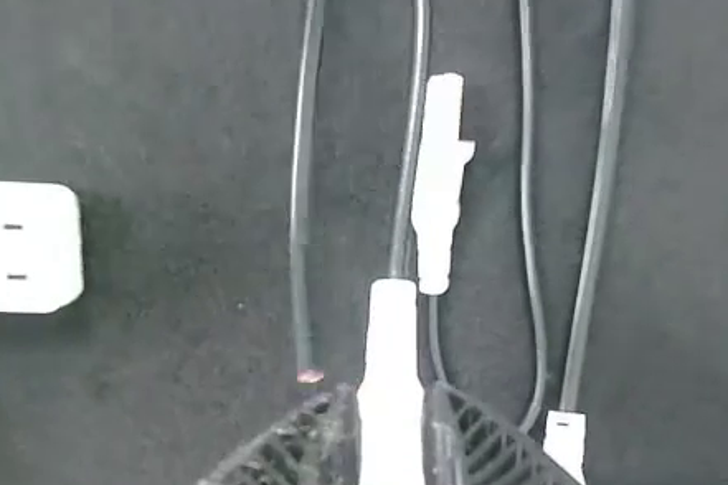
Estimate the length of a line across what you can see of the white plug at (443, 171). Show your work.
Actual span ≈ 5.6 cm
Endpoints: (428, 294), (456, 75)
Span in the image = √((456 - 428)² + (294 - 75)²) = 221 px
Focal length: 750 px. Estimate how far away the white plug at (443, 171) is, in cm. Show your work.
Distance = focal length · actual span / span in the image = 750 · 5.6 / 221 = 19.0 cm
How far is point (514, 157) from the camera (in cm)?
19.6
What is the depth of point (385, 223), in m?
0.196
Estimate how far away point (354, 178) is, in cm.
19.3
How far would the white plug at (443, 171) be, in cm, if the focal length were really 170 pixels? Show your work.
Distance = focal length · actual span / span in the image = 170 · 5.6 / 221 = 4.3 cm
